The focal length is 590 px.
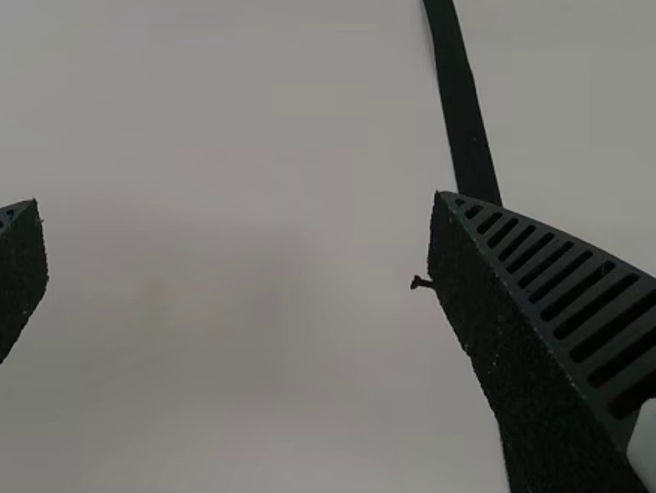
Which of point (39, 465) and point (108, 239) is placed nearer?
point (39, 465)

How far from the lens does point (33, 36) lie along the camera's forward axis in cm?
39.4

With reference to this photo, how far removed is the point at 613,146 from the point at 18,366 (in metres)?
0.359

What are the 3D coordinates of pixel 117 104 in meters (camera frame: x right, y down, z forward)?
(-0.135, -0.091, 0.362)

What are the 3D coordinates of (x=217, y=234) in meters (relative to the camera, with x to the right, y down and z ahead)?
(-0.060, -0.007, 0.314)

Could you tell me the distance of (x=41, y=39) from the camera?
1.287 ft

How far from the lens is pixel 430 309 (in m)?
0.301

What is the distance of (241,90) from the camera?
37.8cm

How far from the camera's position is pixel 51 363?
26.5cm

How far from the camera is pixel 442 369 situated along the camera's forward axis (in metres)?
0.284

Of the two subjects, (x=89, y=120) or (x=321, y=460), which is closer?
(x=321, y=460)

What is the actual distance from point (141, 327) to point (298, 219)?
0.102 meters

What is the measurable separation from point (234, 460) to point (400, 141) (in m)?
0.210

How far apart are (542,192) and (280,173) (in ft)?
0.499

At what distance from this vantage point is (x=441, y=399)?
27.6 centimetres

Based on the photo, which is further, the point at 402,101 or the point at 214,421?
the point at 402,101

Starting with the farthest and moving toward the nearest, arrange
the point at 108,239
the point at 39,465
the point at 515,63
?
the point at 515,63 → the point at 108,239 → the point at 39,465

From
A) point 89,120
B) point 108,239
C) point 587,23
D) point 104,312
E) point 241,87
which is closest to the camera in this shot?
point 104,312

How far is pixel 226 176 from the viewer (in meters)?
0.337

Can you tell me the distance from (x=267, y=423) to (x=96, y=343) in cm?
8.9

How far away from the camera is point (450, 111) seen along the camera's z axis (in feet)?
1.253

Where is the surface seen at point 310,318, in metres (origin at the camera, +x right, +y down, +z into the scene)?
(-0.009, 0.035, 0.292)

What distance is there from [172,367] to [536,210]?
217 mm
